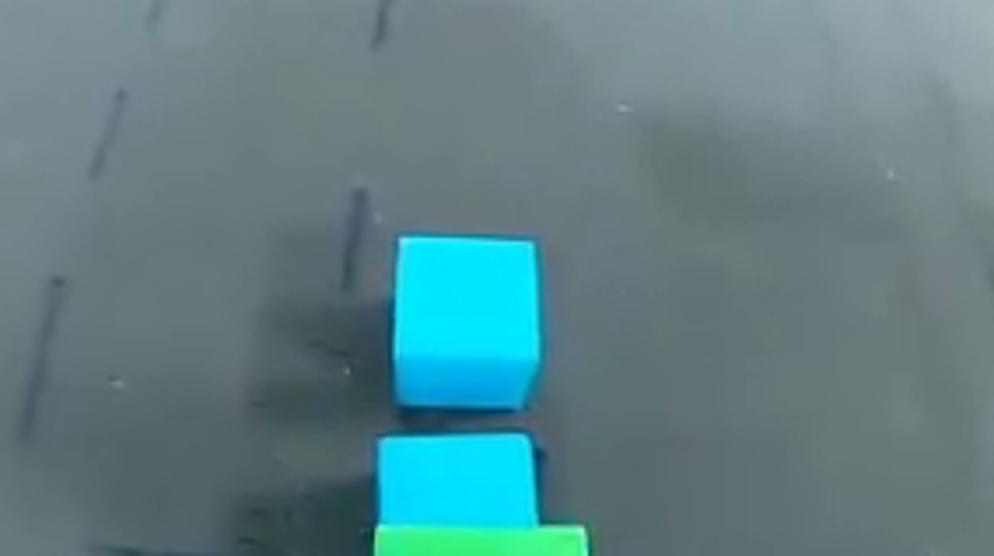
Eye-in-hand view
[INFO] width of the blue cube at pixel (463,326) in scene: 3.1 centimeters
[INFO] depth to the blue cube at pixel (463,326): 15.4 centimeters
